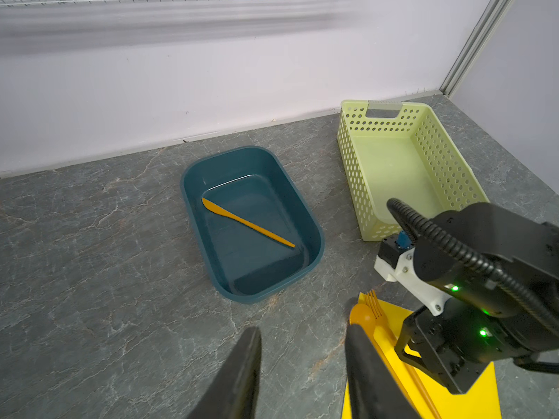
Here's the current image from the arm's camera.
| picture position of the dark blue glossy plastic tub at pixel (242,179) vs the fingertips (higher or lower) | Higher |
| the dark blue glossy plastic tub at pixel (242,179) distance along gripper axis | 37.6 centimetres |
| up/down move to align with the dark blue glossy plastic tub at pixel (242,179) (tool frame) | 7.6 centimetres down |
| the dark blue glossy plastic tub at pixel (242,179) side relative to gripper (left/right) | Left |
